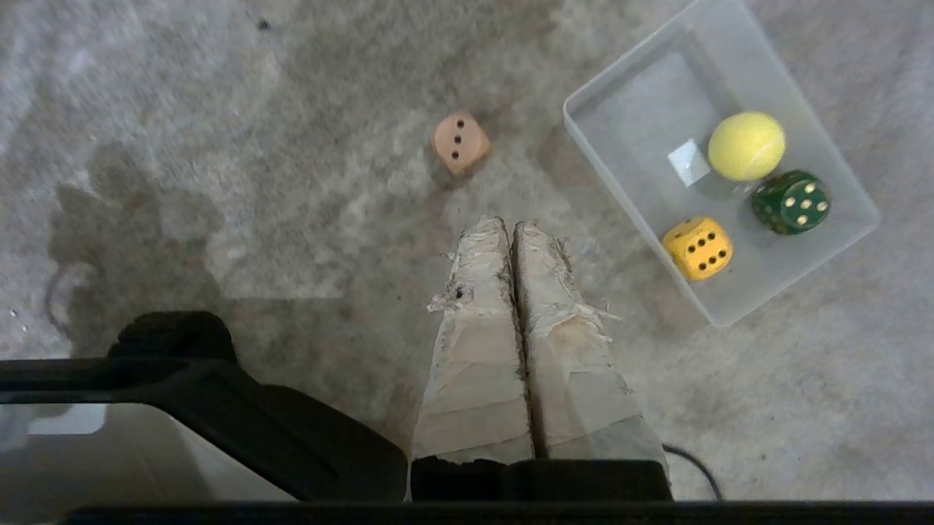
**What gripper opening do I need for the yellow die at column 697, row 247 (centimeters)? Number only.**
5.6

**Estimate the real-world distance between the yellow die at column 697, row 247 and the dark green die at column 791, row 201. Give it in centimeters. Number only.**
9.8

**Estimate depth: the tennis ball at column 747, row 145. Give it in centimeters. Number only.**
43.5

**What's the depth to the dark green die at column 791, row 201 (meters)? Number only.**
0.446

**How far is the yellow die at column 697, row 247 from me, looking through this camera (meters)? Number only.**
0.455

